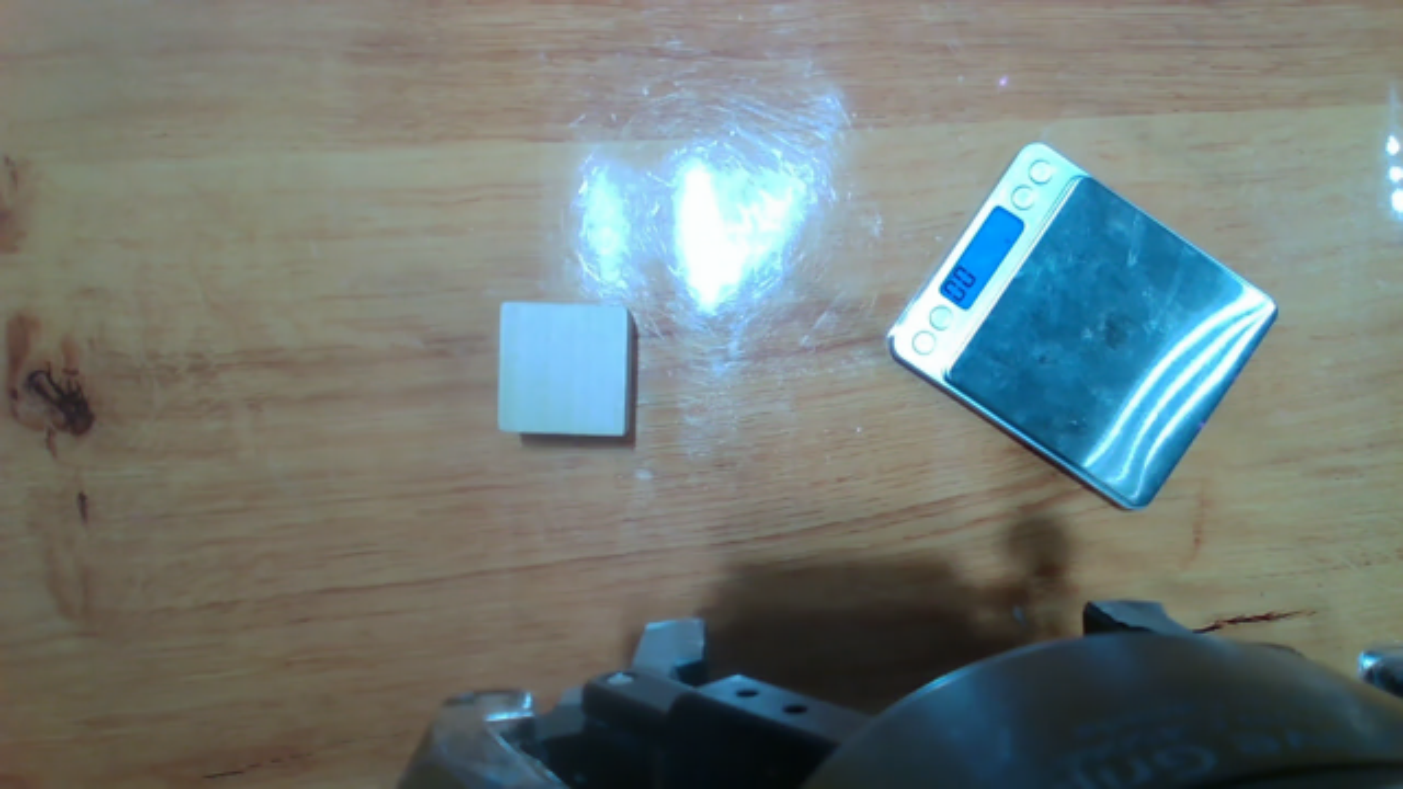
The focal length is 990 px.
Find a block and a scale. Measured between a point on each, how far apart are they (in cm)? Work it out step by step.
Block: pixel (566, 340), depth ~ 37.8 cm
Scale: pixel (1079, 325), depth ~ 40.9 cm
Offset across the image ~ 20.7 cm
Depth offset = 40.9 - 37.8 = 3.1 cm
Total distance = sqrt(offset across the image**2 + depth offset**2) = sqrt(20.7**2 + 3.1**2) = 20.9 cm
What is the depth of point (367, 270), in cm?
42.6
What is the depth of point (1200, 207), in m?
0.422
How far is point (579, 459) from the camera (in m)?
0.427
